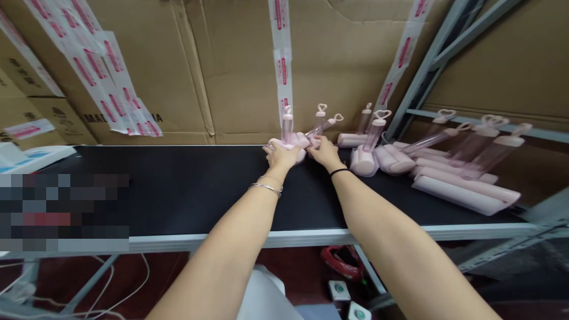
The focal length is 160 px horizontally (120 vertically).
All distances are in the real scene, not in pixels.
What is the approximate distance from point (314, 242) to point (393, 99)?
1.879 ft

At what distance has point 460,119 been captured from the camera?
0.413 m

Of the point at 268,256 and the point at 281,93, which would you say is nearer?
the point at 281,93

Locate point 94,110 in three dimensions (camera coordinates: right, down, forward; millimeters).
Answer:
(-567, -195, 411)

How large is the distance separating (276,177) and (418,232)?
20.3 cm

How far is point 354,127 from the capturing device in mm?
560

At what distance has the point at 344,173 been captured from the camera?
325 millimetres

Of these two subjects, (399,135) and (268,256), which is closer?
(399,135)

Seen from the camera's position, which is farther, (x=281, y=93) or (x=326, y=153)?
(x=281, y=93)

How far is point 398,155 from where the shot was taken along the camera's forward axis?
41.3 cm

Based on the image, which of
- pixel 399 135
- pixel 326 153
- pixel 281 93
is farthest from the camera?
pixel 399 135

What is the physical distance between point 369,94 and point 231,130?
0.463 meters

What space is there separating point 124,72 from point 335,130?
65.8cm

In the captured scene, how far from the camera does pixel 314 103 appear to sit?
488mm

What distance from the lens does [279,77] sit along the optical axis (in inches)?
16.80

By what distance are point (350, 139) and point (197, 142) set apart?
20.60 inches

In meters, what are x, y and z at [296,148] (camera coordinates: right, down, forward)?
(0.029, -0.039, 0.391)

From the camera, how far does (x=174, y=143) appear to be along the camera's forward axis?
51.8 centimetres

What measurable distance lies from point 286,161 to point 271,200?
12.0 cm

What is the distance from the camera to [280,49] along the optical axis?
1.247ft

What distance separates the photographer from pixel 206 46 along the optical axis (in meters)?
0.356

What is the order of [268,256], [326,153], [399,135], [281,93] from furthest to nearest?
[268,256]
[399,135]
[281,93]
[326,153]

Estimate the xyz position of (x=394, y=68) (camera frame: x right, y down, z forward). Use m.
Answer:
(0.303, -0.339, 0.451)
